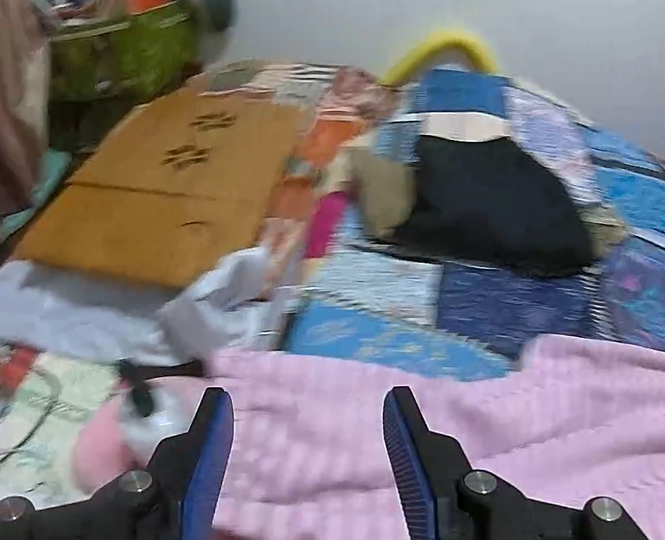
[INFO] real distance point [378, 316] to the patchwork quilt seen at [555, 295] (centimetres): 23
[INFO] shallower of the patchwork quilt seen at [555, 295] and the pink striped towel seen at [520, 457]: pink striped towel
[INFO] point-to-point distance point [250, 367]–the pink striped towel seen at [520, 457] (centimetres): 20
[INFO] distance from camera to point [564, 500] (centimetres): 24
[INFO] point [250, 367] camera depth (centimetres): 27
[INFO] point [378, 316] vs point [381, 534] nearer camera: point [381, 534]
